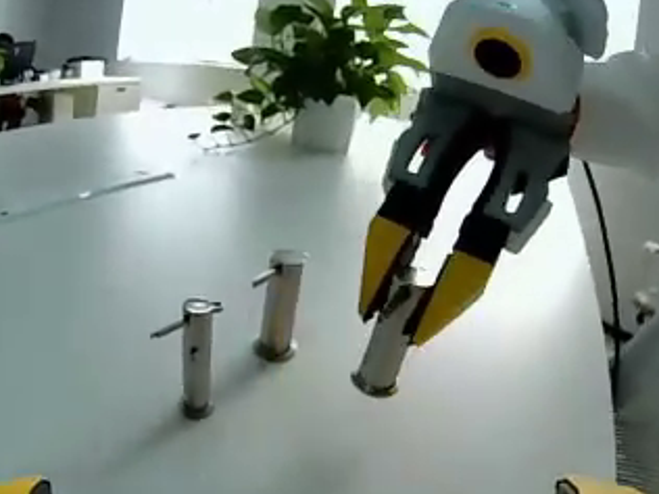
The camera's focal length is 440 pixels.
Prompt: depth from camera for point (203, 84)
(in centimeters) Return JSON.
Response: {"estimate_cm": 327.0}

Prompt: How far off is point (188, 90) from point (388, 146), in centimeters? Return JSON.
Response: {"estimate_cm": 272.0}

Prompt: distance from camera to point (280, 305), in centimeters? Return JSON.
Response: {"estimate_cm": 24.8}

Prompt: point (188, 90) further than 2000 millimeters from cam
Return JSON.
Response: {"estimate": true}

